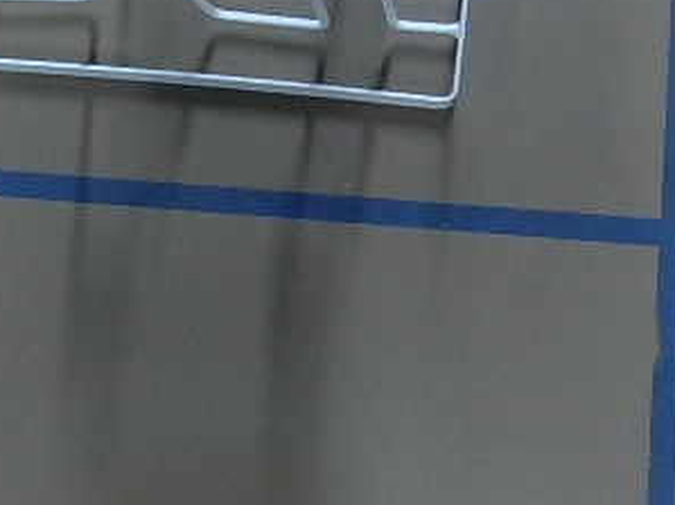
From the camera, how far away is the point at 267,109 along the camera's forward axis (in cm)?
38.2

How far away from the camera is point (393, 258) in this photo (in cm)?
37.9

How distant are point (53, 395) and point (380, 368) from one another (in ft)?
0.388

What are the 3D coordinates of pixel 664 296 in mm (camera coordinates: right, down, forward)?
(117, 15, 376)

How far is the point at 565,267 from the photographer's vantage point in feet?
1.238

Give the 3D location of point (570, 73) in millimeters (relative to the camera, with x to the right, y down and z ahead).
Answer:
(85, -66, 379)

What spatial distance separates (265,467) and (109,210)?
0.356ft

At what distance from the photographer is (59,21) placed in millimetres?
385

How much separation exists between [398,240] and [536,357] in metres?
0.064

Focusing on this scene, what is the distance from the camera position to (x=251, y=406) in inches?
14.93

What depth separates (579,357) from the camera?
1.234ft

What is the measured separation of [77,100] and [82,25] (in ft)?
0.092

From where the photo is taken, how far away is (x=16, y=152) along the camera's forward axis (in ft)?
1.263

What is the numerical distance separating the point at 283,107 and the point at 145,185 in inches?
2.30

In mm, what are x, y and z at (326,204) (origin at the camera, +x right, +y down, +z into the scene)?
(-4, -18, 381)

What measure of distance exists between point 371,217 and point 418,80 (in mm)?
54

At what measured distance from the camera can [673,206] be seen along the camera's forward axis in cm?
37.7

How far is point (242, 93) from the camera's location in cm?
38.3
